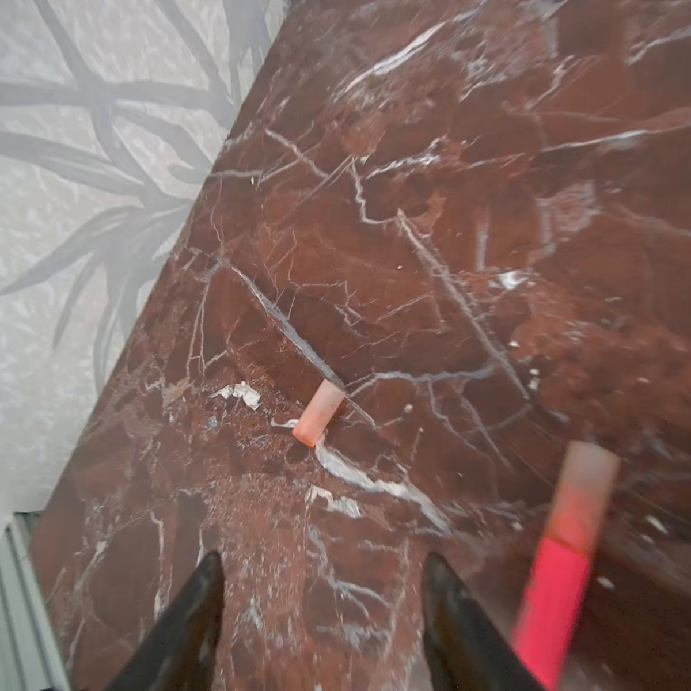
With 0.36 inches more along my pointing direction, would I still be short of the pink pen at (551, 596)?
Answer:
Yes
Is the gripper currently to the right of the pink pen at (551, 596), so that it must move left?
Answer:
No
